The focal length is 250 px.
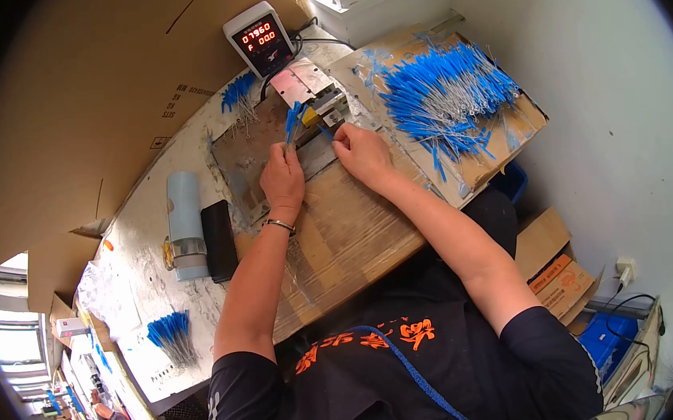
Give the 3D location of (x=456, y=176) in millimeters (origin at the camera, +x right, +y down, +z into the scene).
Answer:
(214, -61, 400)

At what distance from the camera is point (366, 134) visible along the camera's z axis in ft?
1.209

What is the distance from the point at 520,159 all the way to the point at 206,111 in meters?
1.080

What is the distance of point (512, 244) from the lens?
1.183 ft

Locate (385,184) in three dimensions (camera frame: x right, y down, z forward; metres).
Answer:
(0.073, -0.039, 0.358)

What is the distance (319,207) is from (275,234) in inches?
4.21

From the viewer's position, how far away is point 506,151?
0.388m

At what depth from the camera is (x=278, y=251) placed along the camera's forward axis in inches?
13.81

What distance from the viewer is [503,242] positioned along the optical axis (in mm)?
357

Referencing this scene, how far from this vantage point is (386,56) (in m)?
0.465

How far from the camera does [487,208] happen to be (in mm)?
367

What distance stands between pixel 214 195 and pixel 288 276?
245 mm

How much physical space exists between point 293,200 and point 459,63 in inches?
15.80

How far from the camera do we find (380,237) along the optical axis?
1.358 feet

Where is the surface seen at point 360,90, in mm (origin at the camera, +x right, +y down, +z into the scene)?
(47, -244, 457)

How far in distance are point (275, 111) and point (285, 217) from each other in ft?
0.806

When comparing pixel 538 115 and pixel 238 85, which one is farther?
pixel 238 85

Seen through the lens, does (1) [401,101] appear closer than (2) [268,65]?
Yes

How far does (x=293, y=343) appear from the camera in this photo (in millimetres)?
432

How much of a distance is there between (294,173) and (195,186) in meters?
0.259

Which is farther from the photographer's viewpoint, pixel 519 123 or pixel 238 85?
pixel 238 85
